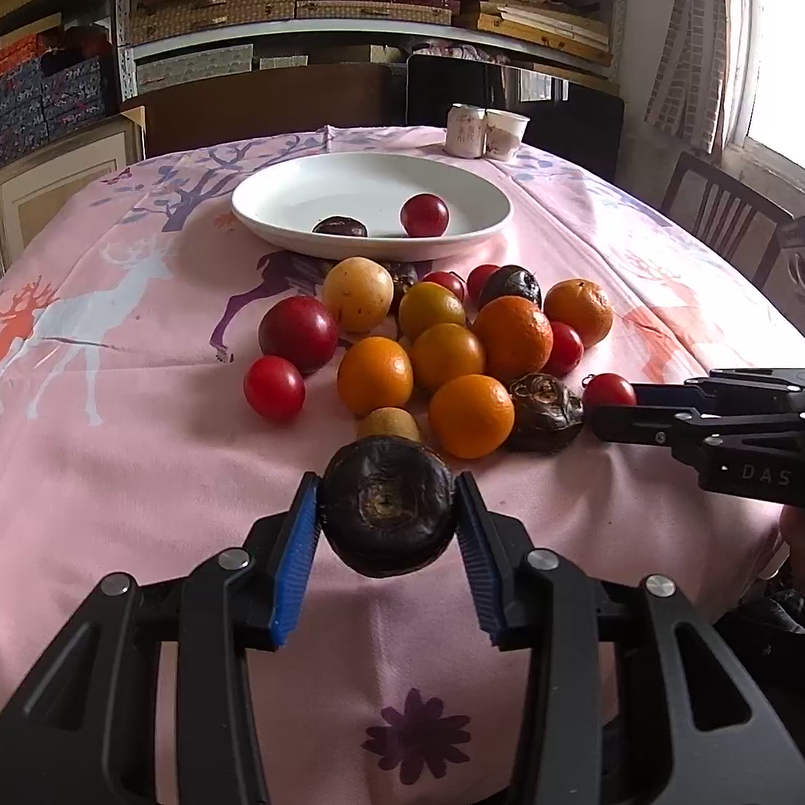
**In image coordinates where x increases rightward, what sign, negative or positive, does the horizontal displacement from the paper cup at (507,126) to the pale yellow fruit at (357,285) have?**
Negative

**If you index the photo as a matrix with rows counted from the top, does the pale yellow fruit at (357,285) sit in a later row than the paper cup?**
Yes

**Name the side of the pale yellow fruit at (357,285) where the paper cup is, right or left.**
Right

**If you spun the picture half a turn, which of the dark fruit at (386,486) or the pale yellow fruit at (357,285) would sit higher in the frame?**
The dark fruit

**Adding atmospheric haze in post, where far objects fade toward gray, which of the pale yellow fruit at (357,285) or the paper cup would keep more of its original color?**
The pale yellow fruit

